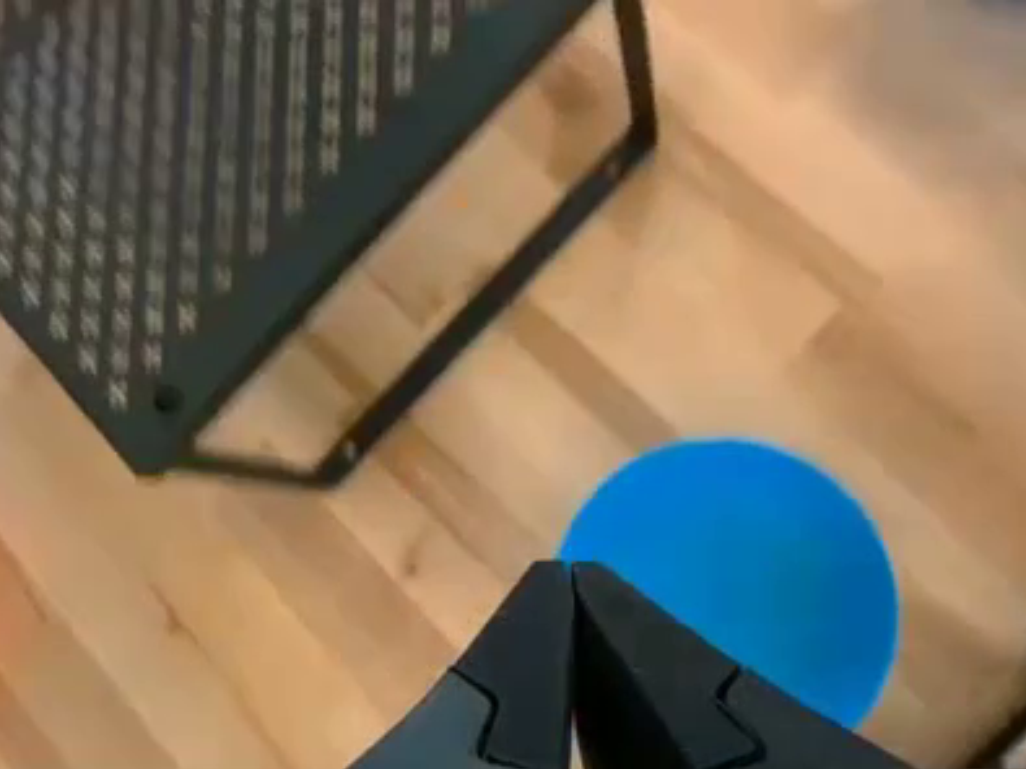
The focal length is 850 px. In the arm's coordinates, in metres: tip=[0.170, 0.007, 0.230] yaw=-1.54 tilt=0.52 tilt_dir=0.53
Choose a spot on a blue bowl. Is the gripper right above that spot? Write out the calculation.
Blue bowl: at (757, 578)
Spot straight below the gripper: (691, 565)
Offset right in the image ≈ 0.025 m
Offset up in the image ≈ -0.006 m
Image right, in the arm's axes = (cos(yaw), sin(yaw)) = (cos(-1.54), sin(-1.54)) = (0.031, -1.000)
Image up, in the arm's axes = (-sin(yaw), cos(yaw)) = (1.000, 0.031)
Move = offset right · image right + offset up · image up = 0.025 · (0.031, -1.000) + (-0.006) · (1.000, 0.031) = (-0.005, -0.025) m
Target = tip + move = (0.170, 0.007) + (-0.005, -0.025) = (0.165, -0.018) m
Distance to move = √((-0.005)² + (-0.025)²) = 0.025 m
Lined up (within 0.02 m)? 0.025 ≥ 0.02, so no
